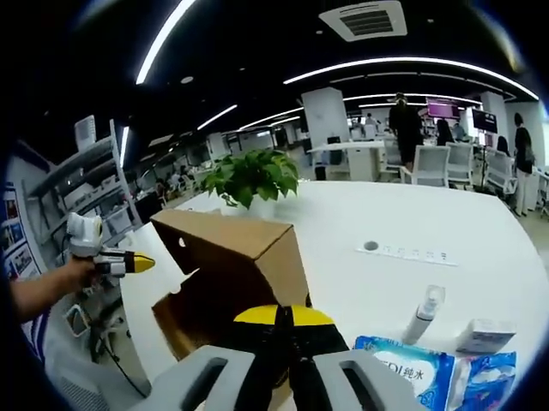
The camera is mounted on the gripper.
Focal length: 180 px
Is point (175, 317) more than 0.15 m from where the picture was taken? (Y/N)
Y.

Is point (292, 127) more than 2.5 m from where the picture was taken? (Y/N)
Y.

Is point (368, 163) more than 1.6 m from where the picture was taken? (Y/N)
Y.

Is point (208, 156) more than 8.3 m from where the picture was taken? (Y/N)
N.

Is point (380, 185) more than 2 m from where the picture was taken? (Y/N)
N.

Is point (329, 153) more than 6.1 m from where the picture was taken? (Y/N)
N.

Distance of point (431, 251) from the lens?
0.35 m.

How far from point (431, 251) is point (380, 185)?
0.57 m.

